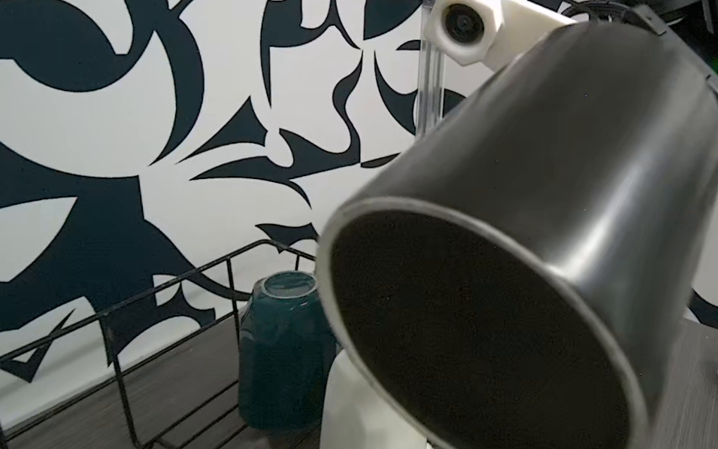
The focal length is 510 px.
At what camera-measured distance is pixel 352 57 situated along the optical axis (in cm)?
80.0

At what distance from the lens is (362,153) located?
2.875 ft

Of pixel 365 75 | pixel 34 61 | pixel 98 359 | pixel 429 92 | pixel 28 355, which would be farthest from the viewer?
pixel 429 92

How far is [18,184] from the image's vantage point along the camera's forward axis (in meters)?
0.56

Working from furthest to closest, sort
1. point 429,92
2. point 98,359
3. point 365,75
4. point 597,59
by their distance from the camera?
point 429,92
point 365,75
point 98,359
point 597,59

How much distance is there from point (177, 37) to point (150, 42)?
1.13 inches

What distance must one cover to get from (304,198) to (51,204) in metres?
0.30

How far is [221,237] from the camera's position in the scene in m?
0.73

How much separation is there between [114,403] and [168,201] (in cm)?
20.0

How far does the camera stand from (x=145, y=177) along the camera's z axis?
2.091ft

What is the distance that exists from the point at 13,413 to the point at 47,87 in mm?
287

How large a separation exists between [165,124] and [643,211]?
1.997 ft

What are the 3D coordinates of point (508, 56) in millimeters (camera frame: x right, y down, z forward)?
(74, -78, 236)

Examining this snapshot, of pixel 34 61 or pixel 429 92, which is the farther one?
pixel 429 92

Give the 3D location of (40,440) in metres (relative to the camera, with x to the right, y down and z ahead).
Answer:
(-0.254, 0.169, 0.550)

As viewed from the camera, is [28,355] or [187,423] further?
[28,355]

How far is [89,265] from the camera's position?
62.4 cm

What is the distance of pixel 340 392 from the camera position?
38.2 centimetres

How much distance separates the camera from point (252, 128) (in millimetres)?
714

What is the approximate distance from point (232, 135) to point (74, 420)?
31.3 cm

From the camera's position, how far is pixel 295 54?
73.0 cm

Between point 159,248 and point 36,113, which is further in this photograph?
point 159,248

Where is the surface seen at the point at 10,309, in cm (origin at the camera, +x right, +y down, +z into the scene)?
(-29.8, 6.8, 58.6)
